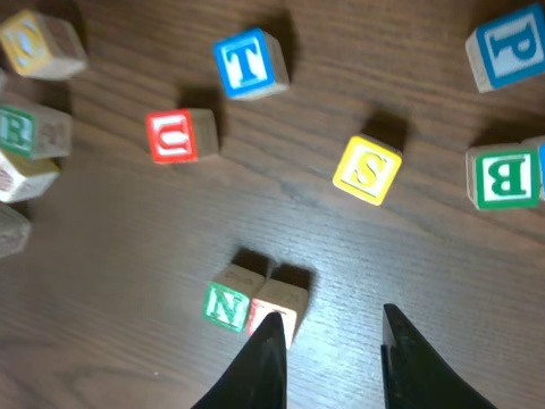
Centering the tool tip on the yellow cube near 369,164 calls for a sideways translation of 25 millimetres to the right.
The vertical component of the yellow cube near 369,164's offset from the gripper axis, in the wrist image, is 7 millimetres up.
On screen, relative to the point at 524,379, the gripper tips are higher.
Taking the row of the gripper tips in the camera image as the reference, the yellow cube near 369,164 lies above it.
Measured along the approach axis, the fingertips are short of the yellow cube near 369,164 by 119 millimetres.
